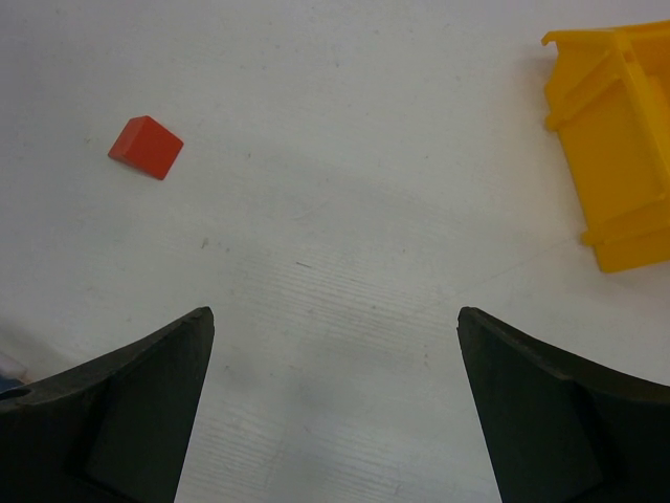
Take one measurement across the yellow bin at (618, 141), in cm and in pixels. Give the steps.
Real size ≈ 14.4 cm
Edges: (605, 29), (617, 272)
Size in pixels = sqrt((617 - 605)^2 + (272 - 29)^2) = 243 px
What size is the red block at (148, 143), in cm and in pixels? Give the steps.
Real size ≈ 3.1 cm
Edges: (135, 168), (160, 124)
Size in pixels = sqrt((160 - 135)^2 + (168 - 124)^2) = 51 px
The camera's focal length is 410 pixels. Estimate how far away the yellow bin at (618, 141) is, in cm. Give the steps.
Distance = focal length * real size / size in pixels = 410 * 14.4 / 243 = 24.3 cm
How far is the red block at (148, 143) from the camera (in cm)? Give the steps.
Distance = focal length * real size / size in pixels = 410 * 3.1 / 51 = 24.9 cm
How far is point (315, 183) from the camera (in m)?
0.27
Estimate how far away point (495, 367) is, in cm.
11.5
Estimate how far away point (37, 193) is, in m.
0.25
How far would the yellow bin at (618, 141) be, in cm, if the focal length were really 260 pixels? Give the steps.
Distance = focal length * real size / size in pixels = 260 * 14.4 / 243 = 15.4 cm
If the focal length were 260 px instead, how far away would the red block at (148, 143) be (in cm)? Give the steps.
Distance = focal length * real size / size in pixels = 260 * 3.1 / 51 = 15.8 cm
